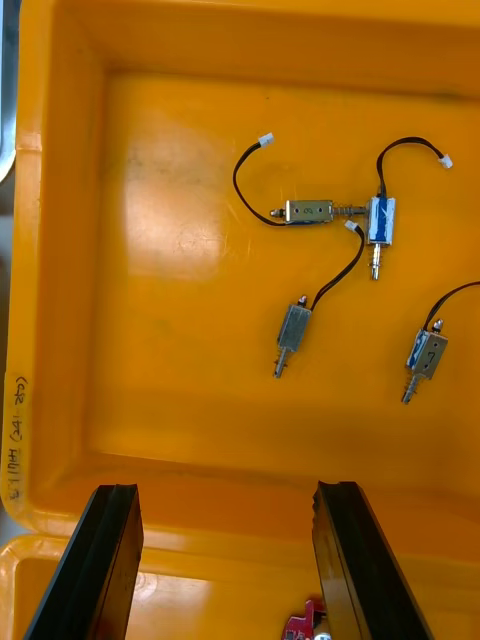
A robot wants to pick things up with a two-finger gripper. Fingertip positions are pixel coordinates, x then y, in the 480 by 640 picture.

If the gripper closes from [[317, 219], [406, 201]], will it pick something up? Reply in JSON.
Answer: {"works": false, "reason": "blocked"}

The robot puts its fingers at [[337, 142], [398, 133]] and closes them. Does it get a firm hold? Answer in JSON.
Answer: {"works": false, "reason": "misses"}

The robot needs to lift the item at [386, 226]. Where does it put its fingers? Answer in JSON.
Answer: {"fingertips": [[340, 235], [399, 232]]}

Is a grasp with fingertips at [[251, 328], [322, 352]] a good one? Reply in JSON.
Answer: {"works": true}

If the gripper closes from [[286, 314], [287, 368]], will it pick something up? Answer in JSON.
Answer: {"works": false, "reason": "too_narrow"}

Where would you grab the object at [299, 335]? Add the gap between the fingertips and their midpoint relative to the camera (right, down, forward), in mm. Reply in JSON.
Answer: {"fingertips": [[261, 332], [312, 350]], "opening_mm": 37, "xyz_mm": [38, 21, 267]}

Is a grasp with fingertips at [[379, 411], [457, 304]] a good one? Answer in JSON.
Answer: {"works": true}

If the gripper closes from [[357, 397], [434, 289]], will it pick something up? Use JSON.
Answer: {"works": false, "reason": "slips"}

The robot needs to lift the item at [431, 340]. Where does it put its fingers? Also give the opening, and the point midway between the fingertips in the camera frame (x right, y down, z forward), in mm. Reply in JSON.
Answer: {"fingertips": [[392, 351], [443, 368]], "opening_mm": 37, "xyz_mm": [126, 34, 263]}

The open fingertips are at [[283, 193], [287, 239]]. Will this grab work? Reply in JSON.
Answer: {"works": true}

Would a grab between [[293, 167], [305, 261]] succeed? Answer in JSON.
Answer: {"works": true}

